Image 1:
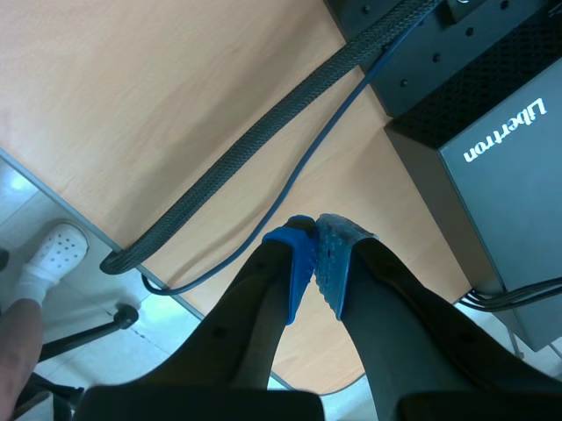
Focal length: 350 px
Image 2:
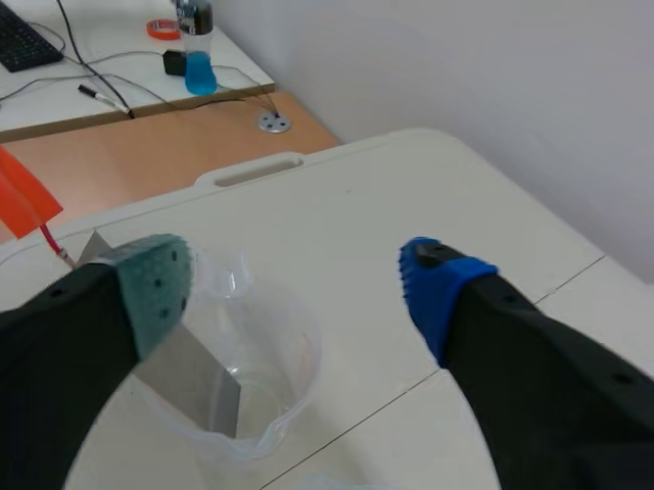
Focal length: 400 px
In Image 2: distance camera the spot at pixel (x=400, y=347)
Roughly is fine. 34 centimeters.
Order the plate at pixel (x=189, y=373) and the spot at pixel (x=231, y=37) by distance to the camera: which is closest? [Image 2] The plate at pixel (x=189, y=373).
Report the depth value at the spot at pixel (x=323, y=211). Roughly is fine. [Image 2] 42 centimeters.
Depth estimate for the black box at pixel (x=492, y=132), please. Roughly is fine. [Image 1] 21 centimeters.
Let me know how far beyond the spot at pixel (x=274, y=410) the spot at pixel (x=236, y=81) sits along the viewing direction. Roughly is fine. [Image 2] 67 centimeters.
